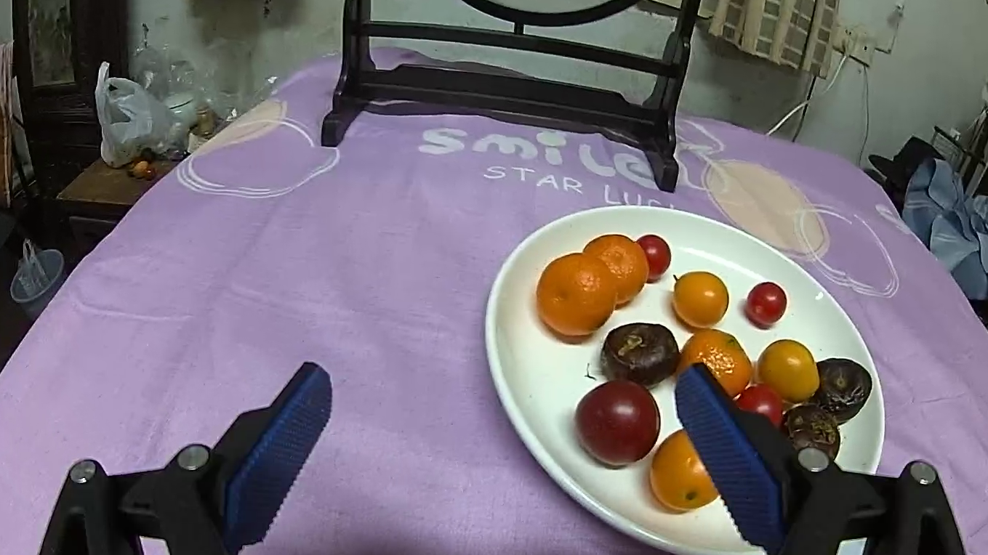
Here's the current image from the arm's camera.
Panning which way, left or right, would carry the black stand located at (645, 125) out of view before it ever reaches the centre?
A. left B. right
A. left
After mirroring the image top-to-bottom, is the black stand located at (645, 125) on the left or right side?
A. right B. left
A. right
